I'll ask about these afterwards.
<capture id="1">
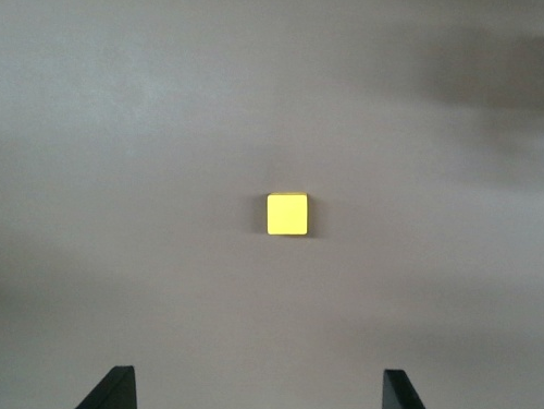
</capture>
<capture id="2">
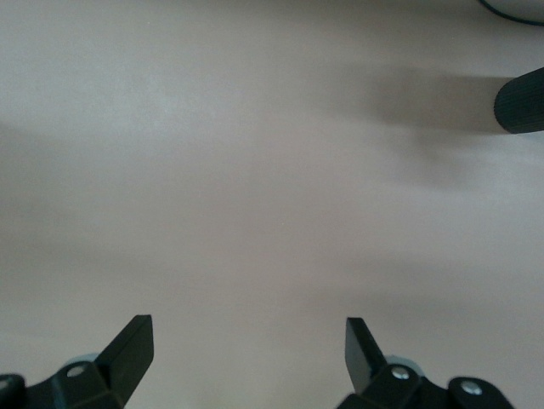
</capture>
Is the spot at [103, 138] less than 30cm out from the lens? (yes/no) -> No.
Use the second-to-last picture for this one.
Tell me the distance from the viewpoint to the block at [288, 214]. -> 52.4cm.
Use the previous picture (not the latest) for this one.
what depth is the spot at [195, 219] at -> 58.5cm.
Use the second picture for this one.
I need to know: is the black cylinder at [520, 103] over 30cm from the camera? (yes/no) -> Yes.
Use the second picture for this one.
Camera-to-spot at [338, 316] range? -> 61.8cm.
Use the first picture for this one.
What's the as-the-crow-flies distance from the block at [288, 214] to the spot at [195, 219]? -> 13.9cm.
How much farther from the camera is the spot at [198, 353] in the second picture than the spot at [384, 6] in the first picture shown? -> 10.0cm.
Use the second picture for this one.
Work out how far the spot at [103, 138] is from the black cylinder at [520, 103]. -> 68.5cm.
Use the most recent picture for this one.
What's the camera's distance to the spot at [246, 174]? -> 58.9cm.
